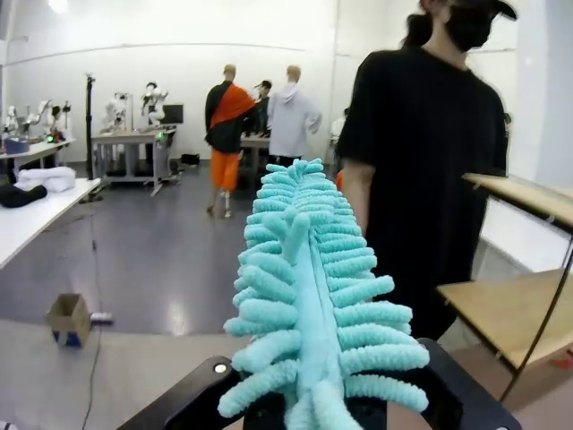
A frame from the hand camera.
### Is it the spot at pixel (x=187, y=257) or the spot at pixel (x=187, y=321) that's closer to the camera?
the spot at pixel (x=187, y=321)

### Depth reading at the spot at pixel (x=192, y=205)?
369 centimetres

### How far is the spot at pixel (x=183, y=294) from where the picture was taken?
208 centimetres

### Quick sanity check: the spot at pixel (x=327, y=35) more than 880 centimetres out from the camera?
no

